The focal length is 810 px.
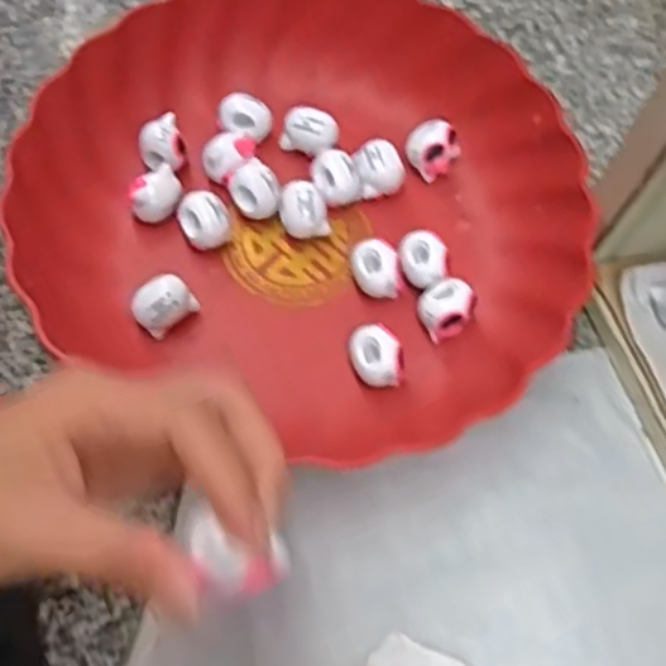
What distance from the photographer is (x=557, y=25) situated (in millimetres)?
465

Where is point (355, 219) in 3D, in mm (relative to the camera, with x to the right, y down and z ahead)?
(11, -55, 394)

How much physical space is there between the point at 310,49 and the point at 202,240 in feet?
0.406

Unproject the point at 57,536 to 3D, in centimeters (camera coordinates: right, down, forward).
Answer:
(-7.4, 5.4, 21.5)

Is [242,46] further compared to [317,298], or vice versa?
[242,46]

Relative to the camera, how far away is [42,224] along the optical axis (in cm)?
34.4

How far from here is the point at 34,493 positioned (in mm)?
216

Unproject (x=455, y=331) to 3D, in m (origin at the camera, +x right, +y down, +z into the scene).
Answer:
(0.053, -0.001, 0.358)

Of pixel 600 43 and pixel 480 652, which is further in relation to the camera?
pixel 600 43

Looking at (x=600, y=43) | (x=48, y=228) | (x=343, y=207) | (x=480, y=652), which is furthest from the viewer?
(x=600, y=43)

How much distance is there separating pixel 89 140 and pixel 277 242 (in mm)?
99

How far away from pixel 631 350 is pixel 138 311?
0.694ft

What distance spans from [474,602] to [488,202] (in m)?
0.187

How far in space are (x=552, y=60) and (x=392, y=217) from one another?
0.462ft

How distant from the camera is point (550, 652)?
0.311 meters

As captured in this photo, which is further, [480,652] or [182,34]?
[182,34]

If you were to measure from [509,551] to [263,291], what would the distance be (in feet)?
0.506

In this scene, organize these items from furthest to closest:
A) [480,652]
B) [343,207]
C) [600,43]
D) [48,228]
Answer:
[600,43], [343,207], [48,228], [480,652]

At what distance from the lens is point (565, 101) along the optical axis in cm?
44.0

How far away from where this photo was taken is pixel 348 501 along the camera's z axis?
334 mm

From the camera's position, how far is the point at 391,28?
1.329 feet

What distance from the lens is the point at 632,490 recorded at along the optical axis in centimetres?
34.2

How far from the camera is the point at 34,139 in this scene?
0.341 metres
